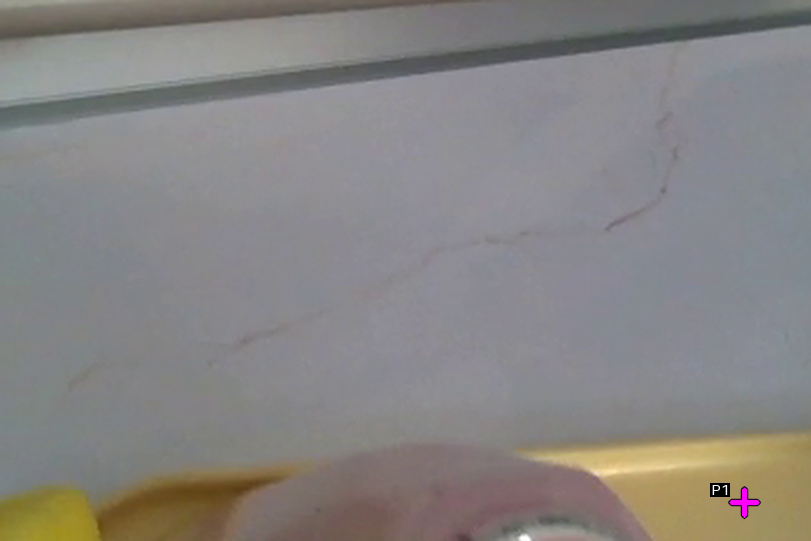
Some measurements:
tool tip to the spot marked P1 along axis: 14.5 cm
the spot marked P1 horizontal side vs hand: right
